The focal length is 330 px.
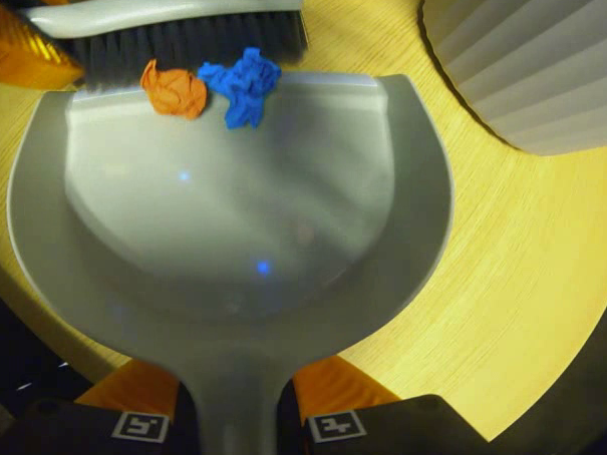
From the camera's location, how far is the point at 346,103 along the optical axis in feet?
0.553

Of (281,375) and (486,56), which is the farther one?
(486,56)

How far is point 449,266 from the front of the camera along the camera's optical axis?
215 millimetres

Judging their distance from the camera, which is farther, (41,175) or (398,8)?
(398,8)

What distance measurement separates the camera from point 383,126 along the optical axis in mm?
175

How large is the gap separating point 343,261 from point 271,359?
0.239ft

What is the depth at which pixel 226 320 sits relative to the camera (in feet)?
0.486

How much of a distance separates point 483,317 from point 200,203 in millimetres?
236

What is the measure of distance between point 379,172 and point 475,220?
0.336ft

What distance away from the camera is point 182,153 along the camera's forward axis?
0.155 metres

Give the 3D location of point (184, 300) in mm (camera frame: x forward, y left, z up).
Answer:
(149, 58, -43)

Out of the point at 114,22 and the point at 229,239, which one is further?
the point at 229,239

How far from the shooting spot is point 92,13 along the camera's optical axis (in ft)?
0.264

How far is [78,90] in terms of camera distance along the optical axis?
13.4cm

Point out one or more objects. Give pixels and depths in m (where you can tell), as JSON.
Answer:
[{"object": "dustpan", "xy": [234, 228], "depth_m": 0.161}, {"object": "broom", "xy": [173, 23]}, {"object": "orange paper ball", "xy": [175, 89], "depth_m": 0.131}, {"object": "blue paper ball", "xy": [242, 85], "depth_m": 0.143}, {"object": "white ribbed garbage bin", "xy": [556, 47]}]

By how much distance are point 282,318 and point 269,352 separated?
0.107 ft

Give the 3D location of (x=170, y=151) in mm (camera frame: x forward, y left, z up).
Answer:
(153, 69, 45)

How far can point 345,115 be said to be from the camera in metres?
0.170
